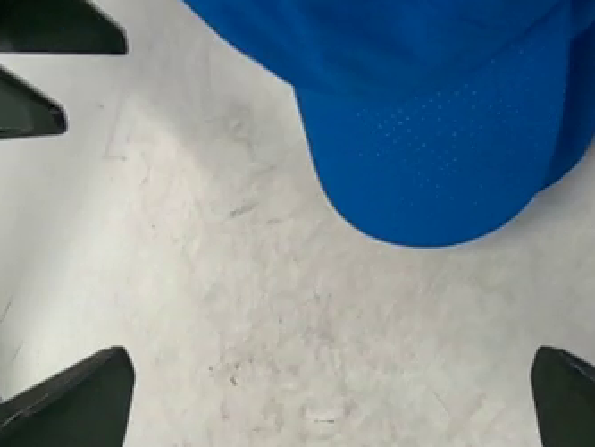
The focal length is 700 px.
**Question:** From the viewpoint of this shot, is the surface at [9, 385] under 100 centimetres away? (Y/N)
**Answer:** Y

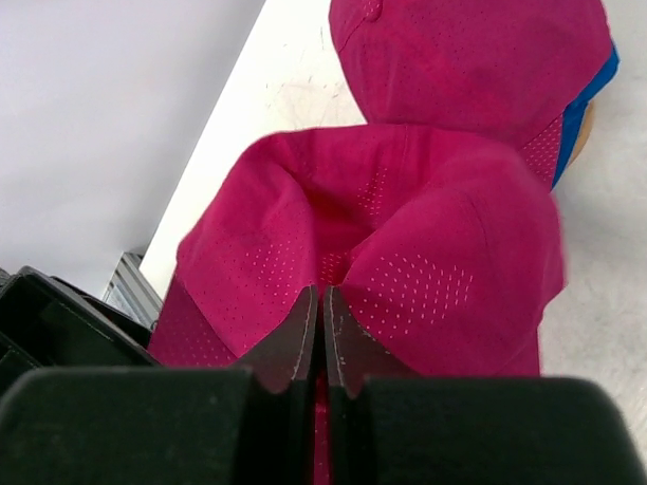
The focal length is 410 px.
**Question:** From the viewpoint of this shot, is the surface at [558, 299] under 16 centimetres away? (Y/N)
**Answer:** N

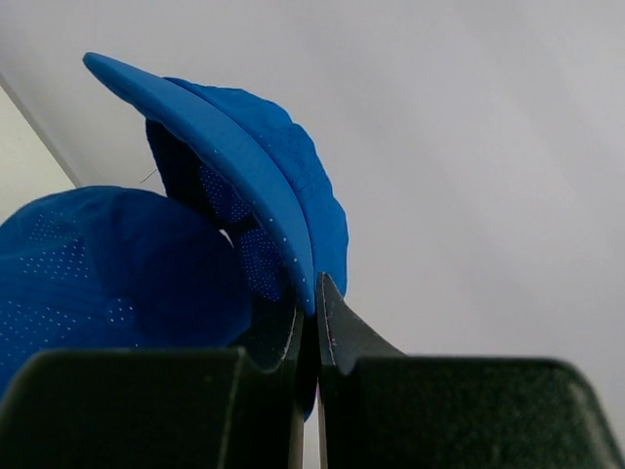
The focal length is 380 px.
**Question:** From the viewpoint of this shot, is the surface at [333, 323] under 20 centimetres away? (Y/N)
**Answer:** Y

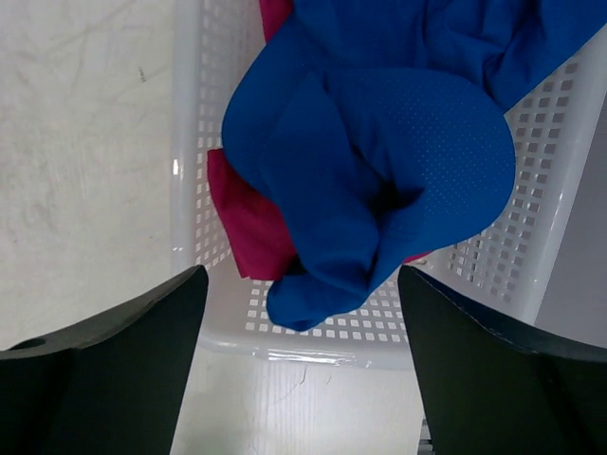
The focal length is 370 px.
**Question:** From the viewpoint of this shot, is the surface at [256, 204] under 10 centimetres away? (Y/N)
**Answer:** N

